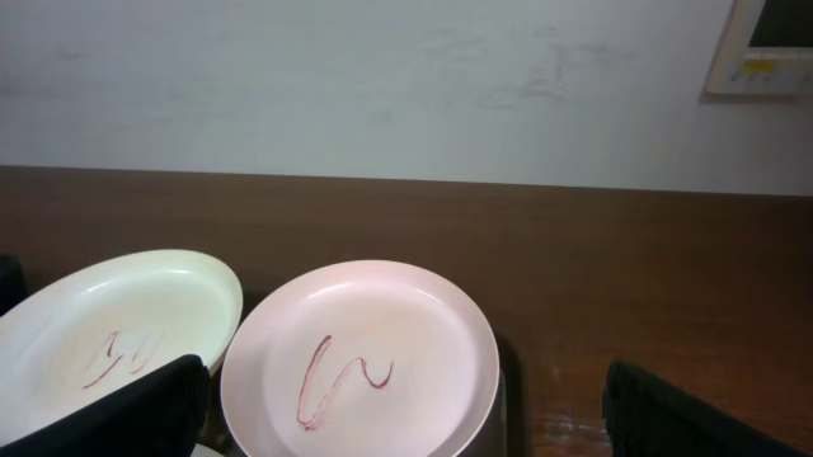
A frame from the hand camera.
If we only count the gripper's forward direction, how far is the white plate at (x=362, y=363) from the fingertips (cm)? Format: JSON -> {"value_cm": 15.4}
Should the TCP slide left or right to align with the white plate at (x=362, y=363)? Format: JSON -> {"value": "left"}
